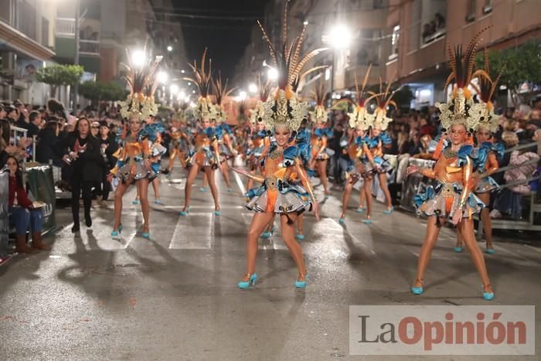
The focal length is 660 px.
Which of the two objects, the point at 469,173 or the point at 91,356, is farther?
the point at 469,173

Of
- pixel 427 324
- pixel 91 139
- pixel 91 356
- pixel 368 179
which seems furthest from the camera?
pixel 368 179

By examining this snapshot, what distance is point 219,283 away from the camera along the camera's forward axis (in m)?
7.47

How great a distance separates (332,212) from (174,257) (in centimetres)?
586

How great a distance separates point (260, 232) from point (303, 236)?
344 cm

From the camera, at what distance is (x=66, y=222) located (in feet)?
39.0

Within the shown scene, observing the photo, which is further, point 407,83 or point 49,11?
point 49,11

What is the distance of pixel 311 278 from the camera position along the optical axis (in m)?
7.87

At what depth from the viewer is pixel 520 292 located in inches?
294

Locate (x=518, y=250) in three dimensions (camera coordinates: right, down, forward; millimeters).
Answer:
(3954, 1107, 10430)

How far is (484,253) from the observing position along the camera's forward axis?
996 centimetres

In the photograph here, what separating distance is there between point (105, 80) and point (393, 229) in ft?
150

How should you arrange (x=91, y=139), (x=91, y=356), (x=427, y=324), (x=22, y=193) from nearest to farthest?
(x=91, y=356) → (x=427, y=324) → (x=22, y=193) → (x=91, y=139)

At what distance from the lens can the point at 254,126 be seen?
1727 cm

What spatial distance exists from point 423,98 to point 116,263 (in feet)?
71.4

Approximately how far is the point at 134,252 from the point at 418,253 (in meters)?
4.13

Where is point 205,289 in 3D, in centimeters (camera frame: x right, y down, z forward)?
(-71, 119, 718)

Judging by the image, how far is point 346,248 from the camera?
998 cm

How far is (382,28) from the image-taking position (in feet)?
120

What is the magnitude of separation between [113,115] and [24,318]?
70.2 ft

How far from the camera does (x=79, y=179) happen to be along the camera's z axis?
34.9 ft

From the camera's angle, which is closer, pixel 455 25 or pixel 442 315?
pixel 442 315

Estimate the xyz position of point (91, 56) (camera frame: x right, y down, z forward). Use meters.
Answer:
(-12.43, -8.59, 45.53)
